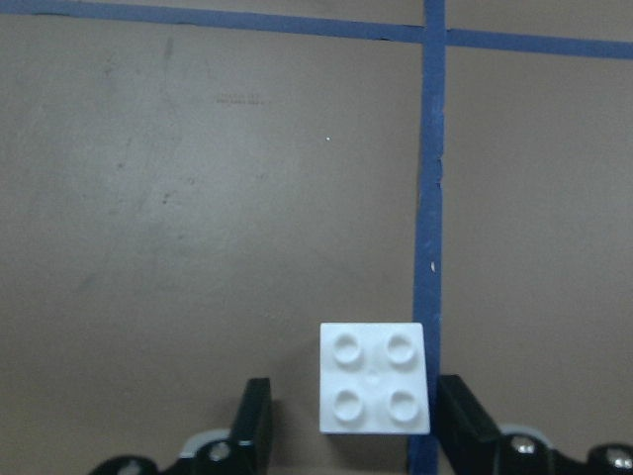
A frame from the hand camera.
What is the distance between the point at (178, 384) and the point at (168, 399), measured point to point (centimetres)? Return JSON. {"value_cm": 0.6}
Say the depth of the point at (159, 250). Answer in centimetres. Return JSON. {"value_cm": 17.4}
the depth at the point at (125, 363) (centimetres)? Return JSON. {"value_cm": 15.9}
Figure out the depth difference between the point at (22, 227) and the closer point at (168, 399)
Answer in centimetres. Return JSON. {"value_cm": 2.4}
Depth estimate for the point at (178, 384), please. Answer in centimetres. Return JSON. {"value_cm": 15.7}
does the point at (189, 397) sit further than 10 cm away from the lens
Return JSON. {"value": true}
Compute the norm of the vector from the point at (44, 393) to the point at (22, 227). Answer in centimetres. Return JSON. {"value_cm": 6.5}
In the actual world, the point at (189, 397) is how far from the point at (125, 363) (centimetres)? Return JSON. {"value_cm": 2.6}
